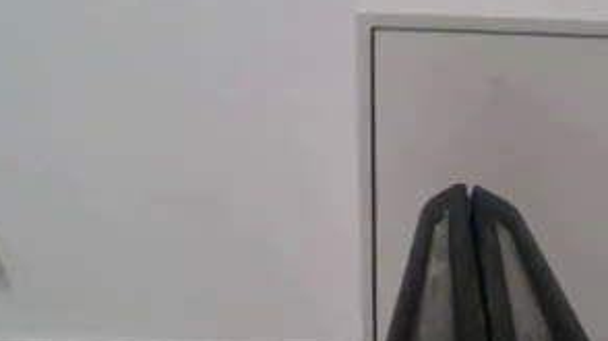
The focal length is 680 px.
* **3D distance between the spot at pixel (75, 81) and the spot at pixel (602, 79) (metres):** 0.55
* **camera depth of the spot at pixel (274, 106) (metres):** 0.74
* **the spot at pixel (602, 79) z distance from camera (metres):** 0.40
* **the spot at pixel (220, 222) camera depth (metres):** 0.85
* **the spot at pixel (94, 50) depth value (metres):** 0.74
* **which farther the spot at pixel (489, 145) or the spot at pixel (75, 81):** spot at pixel (75, 81)
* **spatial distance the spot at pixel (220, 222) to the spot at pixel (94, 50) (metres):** 0.24
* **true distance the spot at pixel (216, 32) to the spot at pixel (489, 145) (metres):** 0.36
